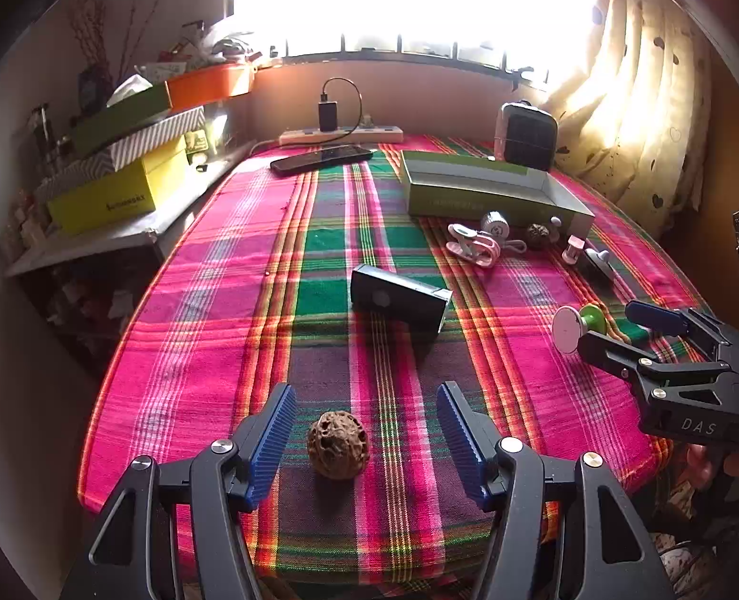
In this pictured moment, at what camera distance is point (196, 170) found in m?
0.45

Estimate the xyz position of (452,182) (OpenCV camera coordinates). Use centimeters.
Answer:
(11.4, -16.2, 37.0)

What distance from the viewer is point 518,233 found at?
0.28 metres

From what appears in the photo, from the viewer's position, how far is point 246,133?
0.60 metres

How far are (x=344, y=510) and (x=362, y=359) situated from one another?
0.284 feet

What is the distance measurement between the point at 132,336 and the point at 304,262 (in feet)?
0.52

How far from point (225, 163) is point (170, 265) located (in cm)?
35.7

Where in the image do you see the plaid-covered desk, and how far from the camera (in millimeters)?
(214, 285), 216 millimeters

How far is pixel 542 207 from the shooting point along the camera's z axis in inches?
10.59

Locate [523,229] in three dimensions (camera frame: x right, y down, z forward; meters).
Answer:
(0.171, -0.080, 0.288)

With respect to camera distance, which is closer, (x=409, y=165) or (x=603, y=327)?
(x=603, y=327)

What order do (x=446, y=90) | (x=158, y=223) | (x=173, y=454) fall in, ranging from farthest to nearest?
1. (x=446, y=90)
2. (x=158, y=223)
3. (x=173, y=454)

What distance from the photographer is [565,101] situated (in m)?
0.49

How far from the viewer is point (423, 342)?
7.01 inches

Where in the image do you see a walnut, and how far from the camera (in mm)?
(338, 443), 108 mm

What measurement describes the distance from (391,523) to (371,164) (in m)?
0.44

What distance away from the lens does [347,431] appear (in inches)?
4.43

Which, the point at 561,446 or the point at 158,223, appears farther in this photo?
the point at 158,223

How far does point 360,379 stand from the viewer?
0.524 ft
